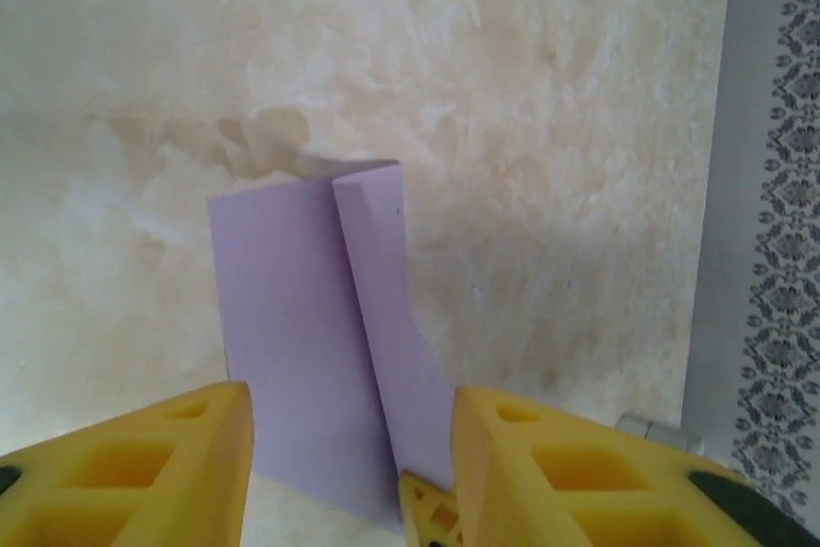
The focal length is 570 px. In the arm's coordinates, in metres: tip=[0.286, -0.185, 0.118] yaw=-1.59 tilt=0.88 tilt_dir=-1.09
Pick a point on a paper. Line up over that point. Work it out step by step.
Paper: pixel (352, 395)
Where the gripper would land: (92, 300)
Error right in the picture ≈ 0.109 m
Error up in the picture ≈ -0.061 m
Picture right, in the arm's axes = (cos(yaw), sin(yaw)) = (cos(-1.59), sin(-1.59)) = (-0.019, -1.000)
Picture up, in the arm's axes = (-sin(yaw), cos(yaw)) = (1.000, -0.019)
Move = error right × picture right + error up × picture up = 0.109 × (-0.019, -1.000) + (-0.061) × (1.000, -0.019) = (-0.063, -0.108) m
Target = tip + move = (0.286, -0.185) + (-0.063, -0.108) = (0.223, -0.293) m
Distance to move = √((-0.063)² + (-0.108)²) = 0.125 m
Lined up to begin with (within 0.02 m)? 0.125 ≥ 0.02, so no
